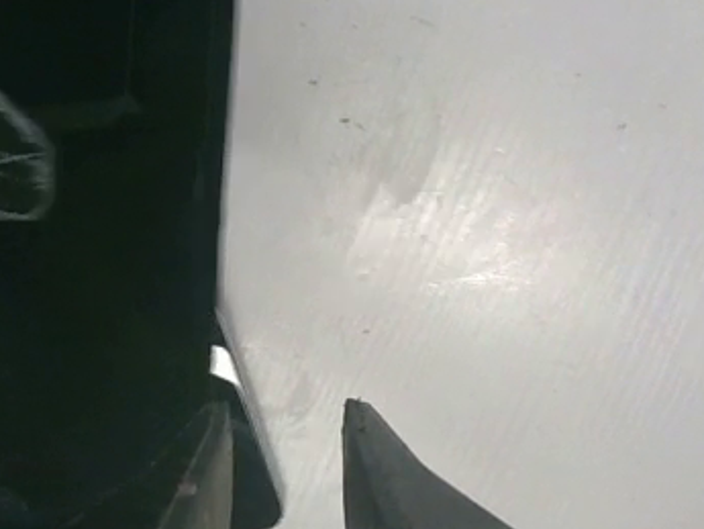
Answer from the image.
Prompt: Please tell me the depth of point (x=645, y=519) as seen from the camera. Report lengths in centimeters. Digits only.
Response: 34.1

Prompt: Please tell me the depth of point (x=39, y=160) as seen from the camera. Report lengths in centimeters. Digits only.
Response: 11.7

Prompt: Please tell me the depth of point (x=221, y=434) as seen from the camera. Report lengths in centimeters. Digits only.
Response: 12.9

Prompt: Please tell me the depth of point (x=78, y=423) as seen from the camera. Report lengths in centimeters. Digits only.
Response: 30.4

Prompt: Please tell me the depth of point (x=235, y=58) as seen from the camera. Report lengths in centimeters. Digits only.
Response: 29.2

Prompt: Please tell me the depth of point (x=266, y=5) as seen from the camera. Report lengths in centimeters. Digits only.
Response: 29.0

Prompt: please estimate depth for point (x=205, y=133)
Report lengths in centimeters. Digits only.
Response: 29.3

